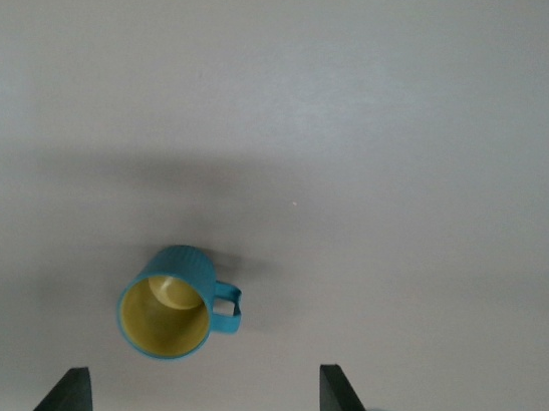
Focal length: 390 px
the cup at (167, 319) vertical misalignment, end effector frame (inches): down 2.4
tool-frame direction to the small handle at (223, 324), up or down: down
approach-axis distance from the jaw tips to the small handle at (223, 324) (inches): 7.7
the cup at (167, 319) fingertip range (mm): 249
